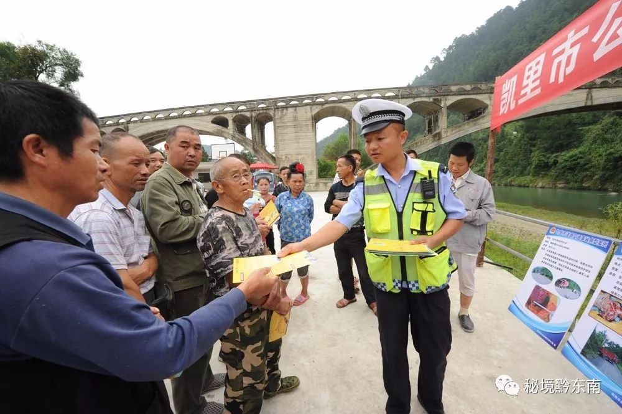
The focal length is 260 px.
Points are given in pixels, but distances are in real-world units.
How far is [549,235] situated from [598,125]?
33.8m

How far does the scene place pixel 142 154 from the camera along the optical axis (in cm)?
162

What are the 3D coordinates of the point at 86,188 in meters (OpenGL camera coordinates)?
(-0.72, 0.06, -0.82)

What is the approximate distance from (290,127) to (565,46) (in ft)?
65.0

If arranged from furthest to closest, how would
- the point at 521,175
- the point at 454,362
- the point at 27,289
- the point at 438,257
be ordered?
the point at 521,175 > the point at 454,362 > the point at 438,257 > the point at 27,289

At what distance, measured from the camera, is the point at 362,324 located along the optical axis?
2955 mm

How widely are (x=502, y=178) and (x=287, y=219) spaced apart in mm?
37125

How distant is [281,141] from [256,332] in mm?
20619

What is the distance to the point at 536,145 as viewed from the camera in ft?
97.3

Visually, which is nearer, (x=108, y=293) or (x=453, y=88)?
(x=108, y=293)

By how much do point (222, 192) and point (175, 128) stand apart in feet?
3.17

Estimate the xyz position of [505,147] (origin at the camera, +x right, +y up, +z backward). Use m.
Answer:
(26.64, 8.16, -35.19)

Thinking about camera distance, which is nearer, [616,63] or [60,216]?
[60,216]

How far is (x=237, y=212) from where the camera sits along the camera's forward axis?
5.69 feet

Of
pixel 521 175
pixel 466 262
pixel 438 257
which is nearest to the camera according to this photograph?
pixel 438 257

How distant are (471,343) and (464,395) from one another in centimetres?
69

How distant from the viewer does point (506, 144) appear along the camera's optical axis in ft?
117

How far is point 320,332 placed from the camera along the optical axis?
9.42 ft

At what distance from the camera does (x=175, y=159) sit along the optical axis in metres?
2.09

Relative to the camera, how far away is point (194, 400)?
1863 millimetres

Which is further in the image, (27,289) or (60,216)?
(60,216)

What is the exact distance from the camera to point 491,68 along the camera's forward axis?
47.6 metres

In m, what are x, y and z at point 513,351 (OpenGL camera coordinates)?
(1.93, -1.37, -2.45)
